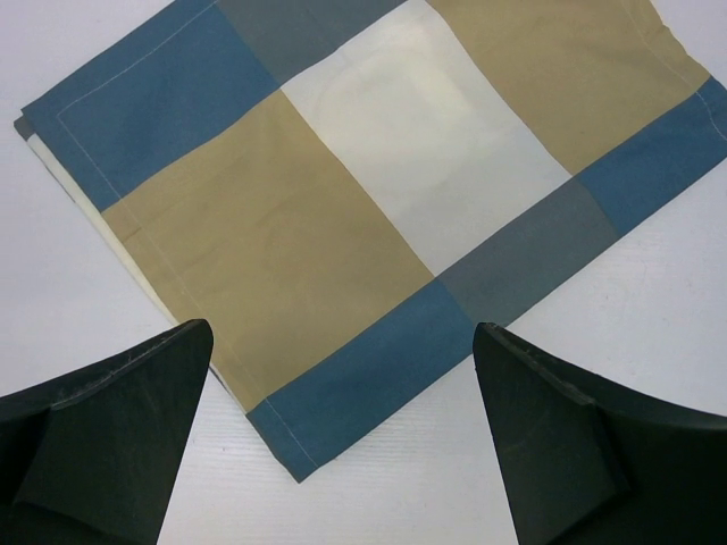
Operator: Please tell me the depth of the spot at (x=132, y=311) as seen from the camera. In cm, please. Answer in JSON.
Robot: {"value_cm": 34.5}
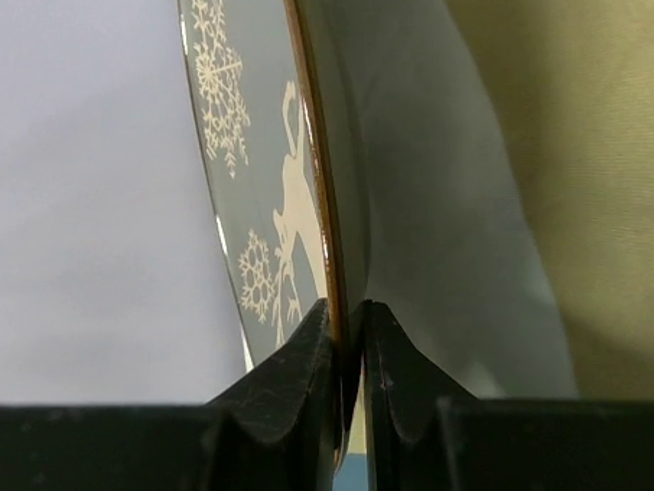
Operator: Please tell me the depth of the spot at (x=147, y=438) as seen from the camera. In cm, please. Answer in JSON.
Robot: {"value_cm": 3.6}
